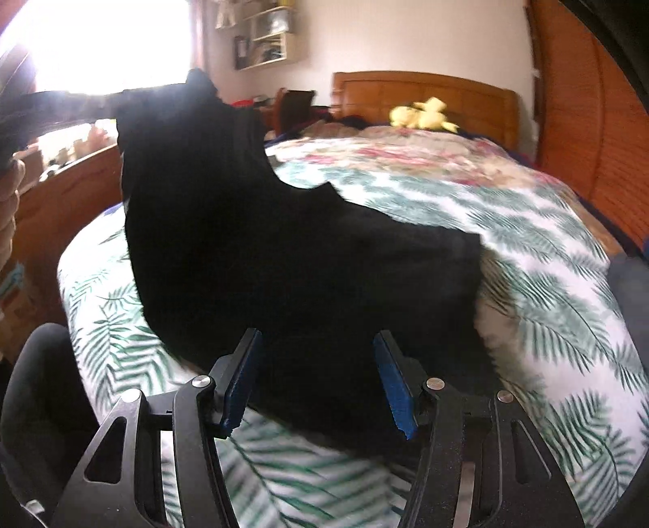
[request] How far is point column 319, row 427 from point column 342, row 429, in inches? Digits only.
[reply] 0.6
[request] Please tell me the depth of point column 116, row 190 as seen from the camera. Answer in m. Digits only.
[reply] 0.893
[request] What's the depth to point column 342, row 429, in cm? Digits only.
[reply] 12.8
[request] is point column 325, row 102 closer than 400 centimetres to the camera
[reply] yes
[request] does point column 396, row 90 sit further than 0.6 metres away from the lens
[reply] yes
